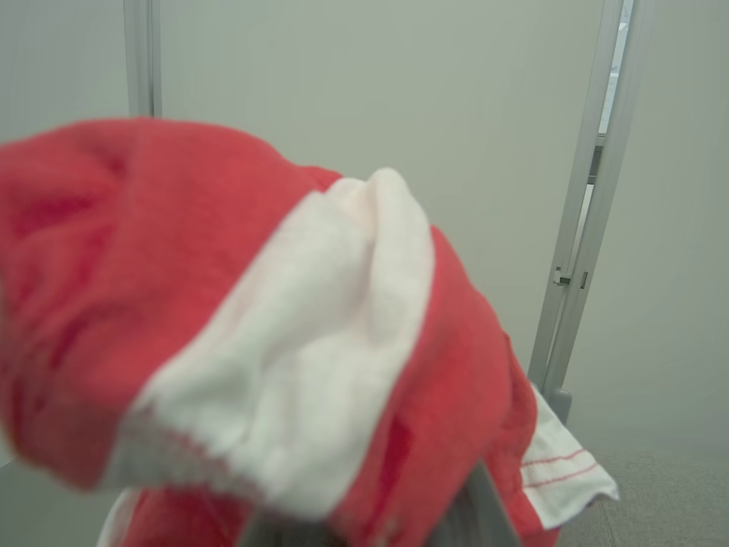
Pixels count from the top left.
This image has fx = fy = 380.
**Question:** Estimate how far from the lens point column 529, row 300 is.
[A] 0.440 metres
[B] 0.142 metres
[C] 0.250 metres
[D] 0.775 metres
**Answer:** [D] 0.775 metres

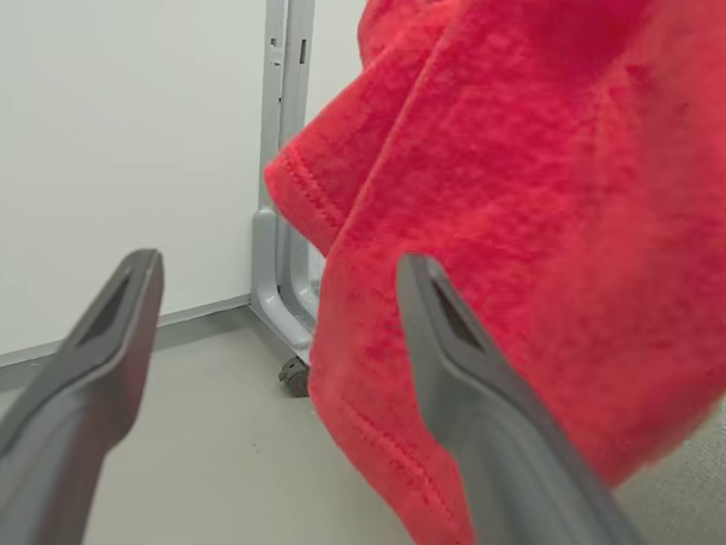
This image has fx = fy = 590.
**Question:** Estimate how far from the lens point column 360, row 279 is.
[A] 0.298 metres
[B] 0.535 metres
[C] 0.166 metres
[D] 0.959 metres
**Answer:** [C] 0.166 metres

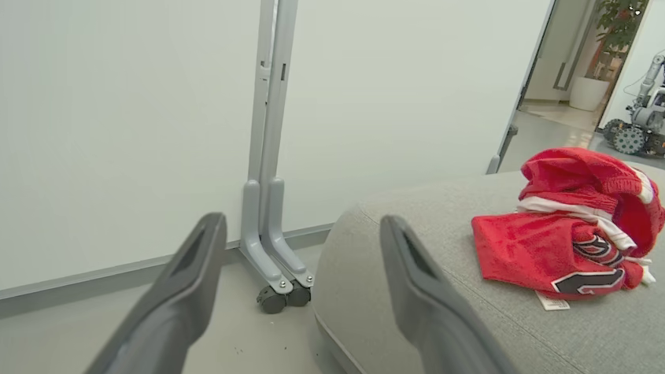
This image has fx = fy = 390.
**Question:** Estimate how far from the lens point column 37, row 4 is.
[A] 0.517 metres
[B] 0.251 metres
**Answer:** [A] 0.517 metres

